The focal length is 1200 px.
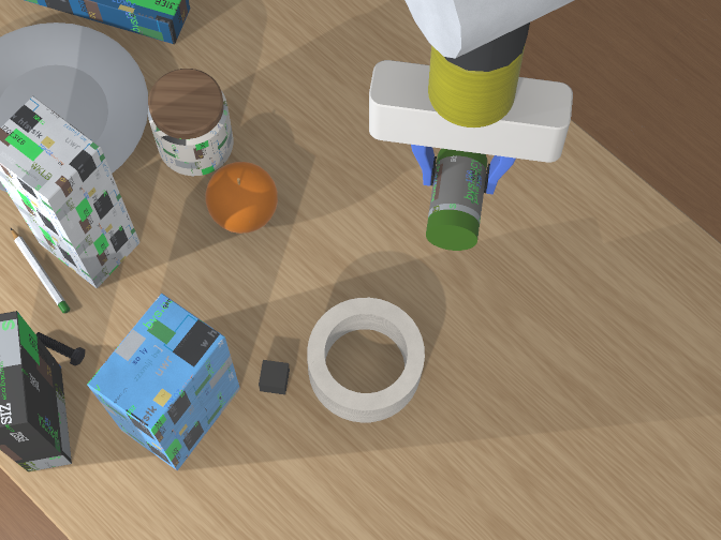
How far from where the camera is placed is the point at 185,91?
1132 mm

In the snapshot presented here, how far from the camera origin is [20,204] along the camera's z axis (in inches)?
41.83

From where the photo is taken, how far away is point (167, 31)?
4.050 feet

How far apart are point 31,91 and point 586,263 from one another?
23.12 inches

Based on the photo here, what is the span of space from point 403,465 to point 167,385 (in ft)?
0.852

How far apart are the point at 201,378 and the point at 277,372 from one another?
0.137m

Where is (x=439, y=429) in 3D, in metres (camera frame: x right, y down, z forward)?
(0.074, 0.149, 1.119)

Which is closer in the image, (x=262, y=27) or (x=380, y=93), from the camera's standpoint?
(x=380, y=93)

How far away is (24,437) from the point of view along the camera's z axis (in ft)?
3.233

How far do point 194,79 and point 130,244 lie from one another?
170mm

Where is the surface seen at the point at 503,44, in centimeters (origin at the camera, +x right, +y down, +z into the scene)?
(9.8, -15.4, 81.6)

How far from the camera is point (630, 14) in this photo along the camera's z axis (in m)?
2.297

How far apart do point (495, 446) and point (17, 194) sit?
0.484 metres

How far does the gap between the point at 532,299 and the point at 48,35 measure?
56.3 centimetres

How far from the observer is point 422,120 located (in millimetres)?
924

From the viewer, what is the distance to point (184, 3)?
124.4 centimetres

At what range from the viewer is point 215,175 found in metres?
1.149

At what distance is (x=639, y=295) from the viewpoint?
1.169m

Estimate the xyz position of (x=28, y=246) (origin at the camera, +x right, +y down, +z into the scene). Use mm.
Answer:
(-322, -22, 1170)

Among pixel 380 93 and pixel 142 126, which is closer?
pixel 380 93
